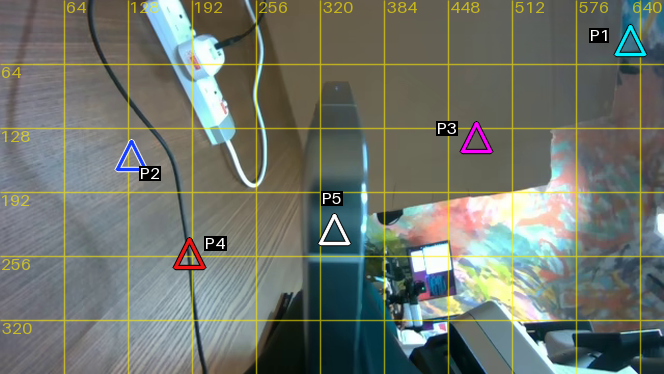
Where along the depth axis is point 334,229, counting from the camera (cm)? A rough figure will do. approximately 6 cm
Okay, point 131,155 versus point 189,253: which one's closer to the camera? point 131,155
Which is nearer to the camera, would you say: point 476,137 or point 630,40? point 476,137
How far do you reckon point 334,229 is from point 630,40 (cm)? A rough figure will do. approximately 283 cm
